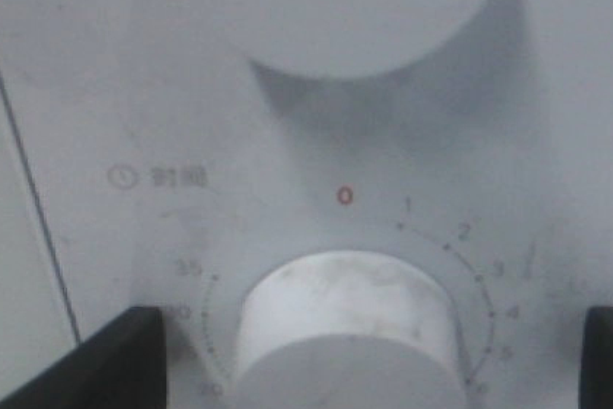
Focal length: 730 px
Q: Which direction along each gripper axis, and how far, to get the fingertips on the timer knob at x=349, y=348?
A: 0.4 centimetres to the left, 1.1 centimetres up, 1.4 centimetres back.
